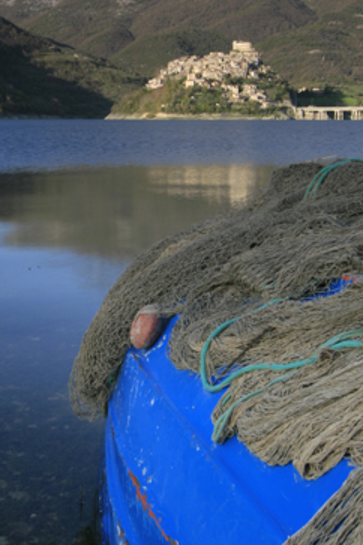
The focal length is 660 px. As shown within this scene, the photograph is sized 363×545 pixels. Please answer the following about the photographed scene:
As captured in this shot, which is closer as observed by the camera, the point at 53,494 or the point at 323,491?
the point at 323,491

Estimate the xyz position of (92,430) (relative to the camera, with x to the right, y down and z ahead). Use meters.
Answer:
(-0.66, 1.15, 4.92)

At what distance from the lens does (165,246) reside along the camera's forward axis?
4328mm

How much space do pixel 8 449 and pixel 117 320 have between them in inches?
67.2

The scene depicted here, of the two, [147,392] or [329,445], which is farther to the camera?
[147,392]

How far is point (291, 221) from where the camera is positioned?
3.56 meters

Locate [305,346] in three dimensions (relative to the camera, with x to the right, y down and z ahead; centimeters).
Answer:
(42, 25, 232)

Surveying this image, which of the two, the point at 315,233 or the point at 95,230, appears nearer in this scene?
the point at 315,233

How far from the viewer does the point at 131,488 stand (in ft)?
9.45

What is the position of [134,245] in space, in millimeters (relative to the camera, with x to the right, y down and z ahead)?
(-719, -412, 10039)

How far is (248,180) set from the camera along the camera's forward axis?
2045cm

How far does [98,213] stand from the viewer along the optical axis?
1313 centimetres

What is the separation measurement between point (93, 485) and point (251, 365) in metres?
2.34

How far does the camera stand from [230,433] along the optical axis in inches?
88.5

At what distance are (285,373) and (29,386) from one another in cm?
358

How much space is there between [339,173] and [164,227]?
23.9ft

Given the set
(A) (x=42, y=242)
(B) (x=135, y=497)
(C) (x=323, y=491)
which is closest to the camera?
(C) (x=323, y=491)

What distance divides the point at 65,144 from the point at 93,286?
1523 inches

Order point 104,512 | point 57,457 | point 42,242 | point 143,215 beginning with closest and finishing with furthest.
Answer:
point 104,512, point 57,457, point 42,242, point 143,215

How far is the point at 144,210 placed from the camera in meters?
13.4

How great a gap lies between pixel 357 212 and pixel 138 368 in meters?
1.44

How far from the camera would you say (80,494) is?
4172 millimetres

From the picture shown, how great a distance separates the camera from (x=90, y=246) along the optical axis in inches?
393
